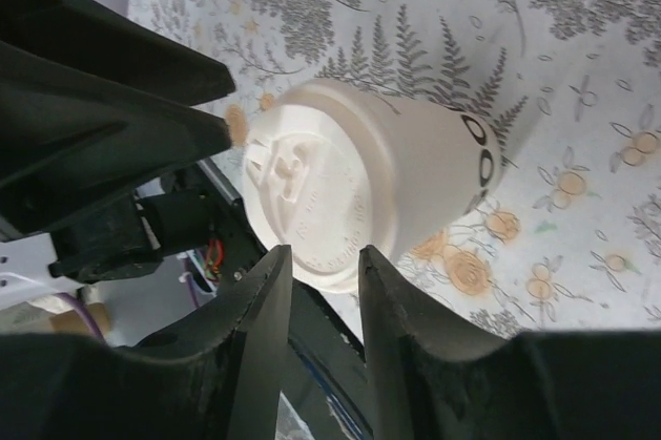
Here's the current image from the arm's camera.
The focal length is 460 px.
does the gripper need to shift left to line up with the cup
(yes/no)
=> no
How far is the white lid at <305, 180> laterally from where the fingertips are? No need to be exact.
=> The side offset from the fingertips to the white lid at <305, 180> works out to 8 millimetres to the left.
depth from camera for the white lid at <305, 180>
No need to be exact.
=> Measured from the camera, the white lid at <305, 180> is 187 millimetres away.
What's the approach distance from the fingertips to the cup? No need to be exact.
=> Ignoring sideways offset, the cup is ahead of the fingertips along the gripper's axis by 30 millimetres.
